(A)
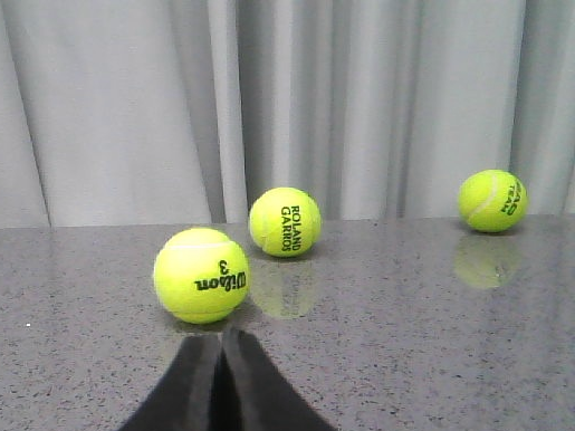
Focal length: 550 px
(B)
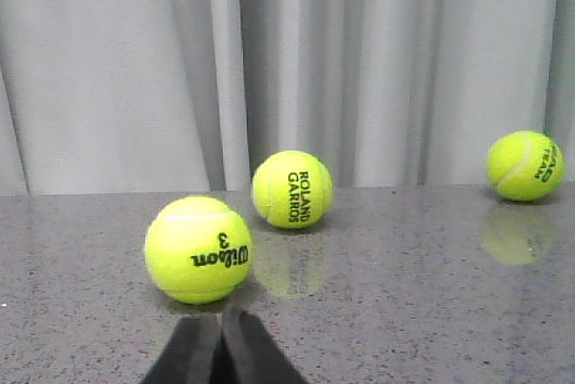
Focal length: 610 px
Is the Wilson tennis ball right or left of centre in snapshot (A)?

left

